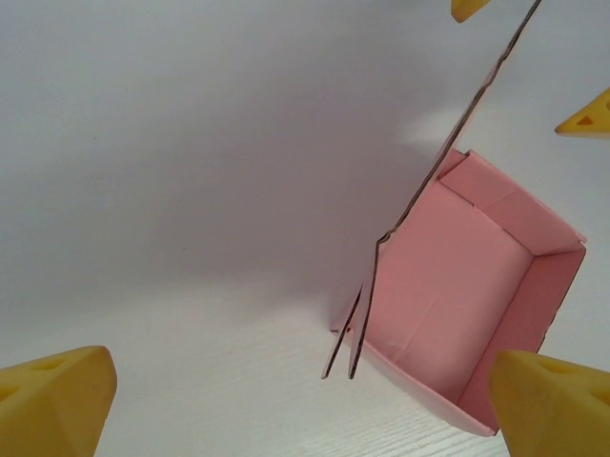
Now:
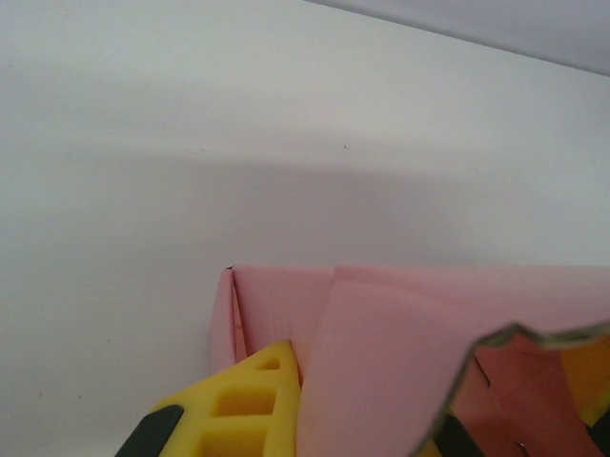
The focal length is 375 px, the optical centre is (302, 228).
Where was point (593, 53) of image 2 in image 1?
out of view
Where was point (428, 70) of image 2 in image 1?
out of view
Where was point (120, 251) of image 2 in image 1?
[229, 48]
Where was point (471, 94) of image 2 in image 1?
out of view
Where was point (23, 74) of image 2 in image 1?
out of view
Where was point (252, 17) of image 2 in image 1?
out of view
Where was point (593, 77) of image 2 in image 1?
out of view
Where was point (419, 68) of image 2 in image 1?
out of view
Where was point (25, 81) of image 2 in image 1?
out of view
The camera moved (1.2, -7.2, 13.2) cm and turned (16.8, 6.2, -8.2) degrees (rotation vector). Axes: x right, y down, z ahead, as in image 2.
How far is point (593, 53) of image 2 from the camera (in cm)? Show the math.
Same point in image 1: out of view, so can't triangulate
Estimated depth ≈ 52.6 cm
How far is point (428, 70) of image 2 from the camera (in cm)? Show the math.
Same point in image 1: out of view, so can't triangulate
Estimated depth ≈ 35.8 cm
